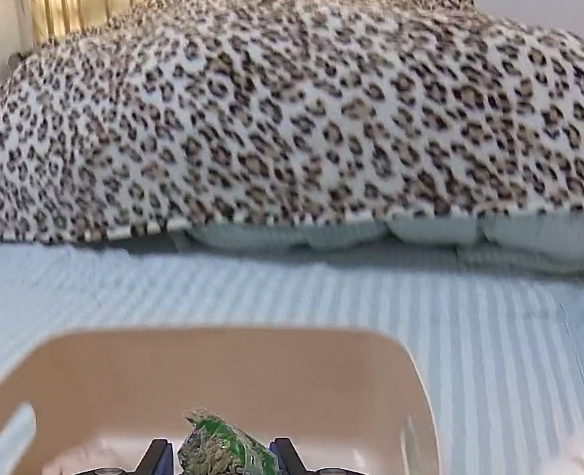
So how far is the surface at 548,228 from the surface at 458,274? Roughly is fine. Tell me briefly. Looks like 15cm.
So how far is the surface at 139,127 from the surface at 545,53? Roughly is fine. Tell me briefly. Looks like 57cm.
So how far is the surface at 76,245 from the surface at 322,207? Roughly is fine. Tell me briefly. Looks like 41cm.
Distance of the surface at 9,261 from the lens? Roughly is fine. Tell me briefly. 74cm, roughly.
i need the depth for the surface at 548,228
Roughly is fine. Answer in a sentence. The depth is 63cm.
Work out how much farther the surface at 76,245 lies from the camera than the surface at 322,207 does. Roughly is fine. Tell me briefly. by 10cm
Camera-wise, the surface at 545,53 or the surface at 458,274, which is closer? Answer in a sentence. The surface at 545,53 is nearer.
